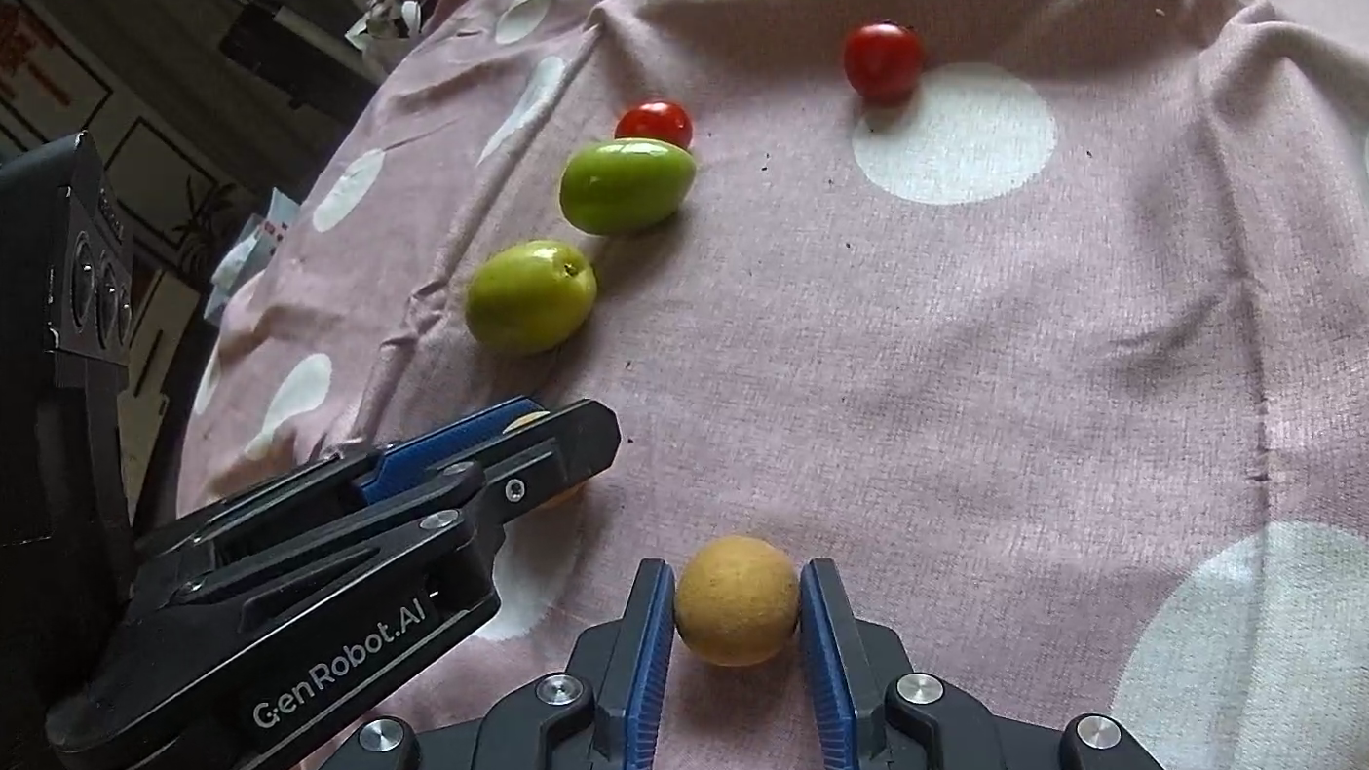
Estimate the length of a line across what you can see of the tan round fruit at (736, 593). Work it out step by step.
Physical size ≈ 2.6 cm
Endpoints: (736, 536), (736, 666)
Size in pixels = 666 - 536 = 130 px
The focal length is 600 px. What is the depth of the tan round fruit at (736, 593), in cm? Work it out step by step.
Depth = focal length × physical size / size in pixels = 600 × 2.6 / 130 = 12.0 cm
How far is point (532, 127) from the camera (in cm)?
20.7
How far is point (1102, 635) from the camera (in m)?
0.095
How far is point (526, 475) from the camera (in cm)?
12.1
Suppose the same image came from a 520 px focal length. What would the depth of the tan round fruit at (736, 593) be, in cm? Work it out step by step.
Depth = focal length × physical size / size in pixels = 520 × 2.6 / 130 = 10.4 cm
